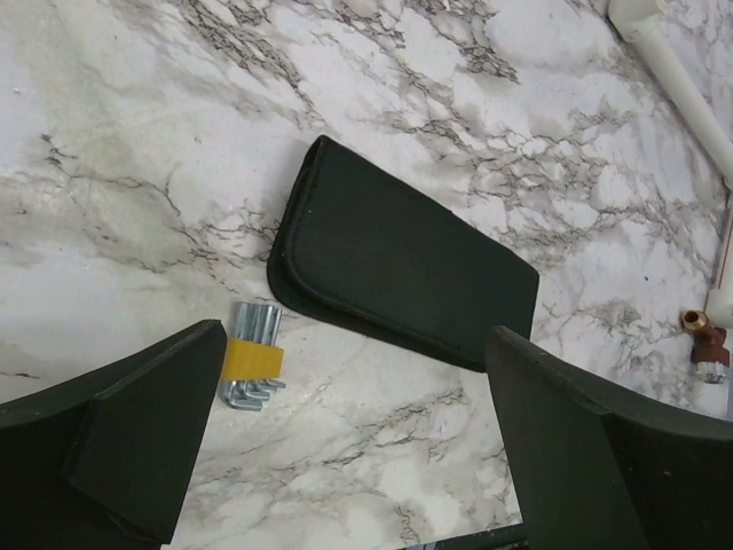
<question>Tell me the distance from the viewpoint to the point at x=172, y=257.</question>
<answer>23.0 cm.</answer>
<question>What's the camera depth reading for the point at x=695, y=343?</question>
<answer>58.6 cm.</answer>
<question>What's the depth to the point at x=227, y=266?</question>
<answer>24.6 cm.</answer>
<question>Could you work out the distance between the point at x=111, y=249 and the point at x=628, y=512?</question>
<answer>22.6 cm.</answer>
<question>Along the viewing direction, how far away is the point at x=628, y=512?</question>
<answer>6.7 cm.</answer>
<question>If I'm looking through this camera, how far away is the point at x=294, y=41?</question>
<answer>26.3 cm.</answer>
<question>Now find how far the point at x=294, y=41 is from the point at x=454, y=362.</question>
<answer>24.2 cm.</answer>
